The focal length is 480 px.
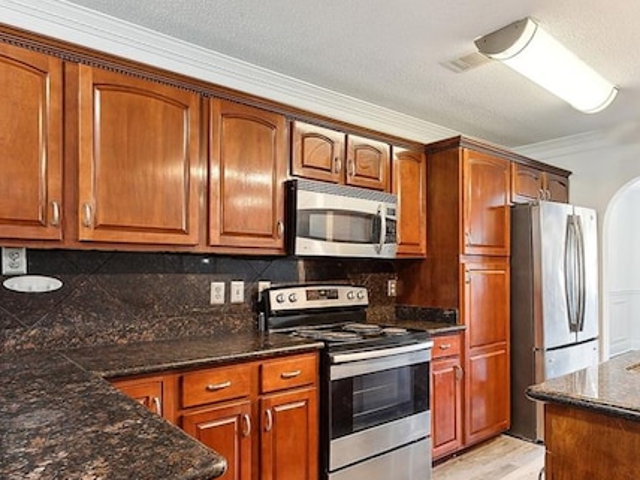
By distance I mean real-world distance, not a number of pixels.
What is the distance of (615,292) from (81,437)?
652cm

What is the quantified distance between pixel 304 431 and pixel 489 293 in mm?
1688

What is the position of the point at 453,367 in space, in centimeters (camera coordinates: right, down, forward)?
(88, 83, 300)

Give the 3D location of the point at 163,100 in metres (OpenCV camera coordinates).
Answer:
(-0.70, -0.63, 2.32)

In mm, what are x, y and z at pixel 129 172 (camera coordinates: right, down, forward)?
(-816, -289, 2210)

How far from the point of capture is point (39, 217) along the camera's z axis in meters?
2.01

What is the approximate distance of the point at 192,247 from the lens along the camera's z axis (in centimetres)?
237

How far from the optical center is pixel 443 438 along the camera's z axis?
2916 mm

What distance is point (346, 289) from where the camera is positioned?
10.4ft

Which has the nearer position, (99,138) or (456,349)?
(99,138)

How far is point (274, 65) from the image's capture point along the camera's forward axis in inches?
111

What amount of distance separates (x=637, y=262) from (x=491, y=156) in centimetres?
427

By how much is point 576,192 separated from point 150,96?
3.49 m

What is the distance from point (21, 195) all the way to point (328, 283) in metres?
1.72

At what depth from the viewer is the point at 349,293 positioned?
318 centimetres

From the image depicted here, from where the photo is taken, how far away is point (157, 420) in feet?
3.78

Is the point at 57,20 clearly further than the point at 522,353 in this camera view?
No

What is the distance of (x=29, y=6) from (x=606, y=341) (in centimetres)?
447

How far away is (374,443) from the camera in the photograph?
245cm

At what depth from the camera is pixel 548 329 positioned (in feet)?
10.5

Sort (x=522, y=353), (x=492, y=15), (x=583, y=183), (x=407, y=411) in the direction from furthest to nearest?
(x=583, y=183), (x=522, y=353), (x=407, y=411), (x=492, y=15)

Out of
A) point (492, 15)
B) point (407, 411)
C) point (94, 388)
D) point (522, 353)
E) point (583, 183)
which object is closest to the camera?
point (94, 388)
